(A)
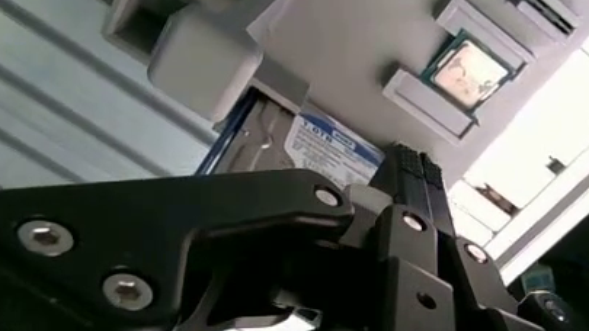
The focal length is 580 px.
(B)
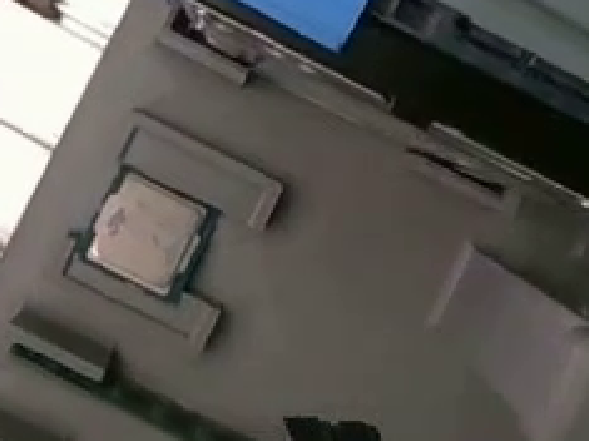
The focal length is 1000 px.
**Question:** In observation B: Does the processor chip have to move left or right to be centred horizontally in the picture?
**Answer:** right

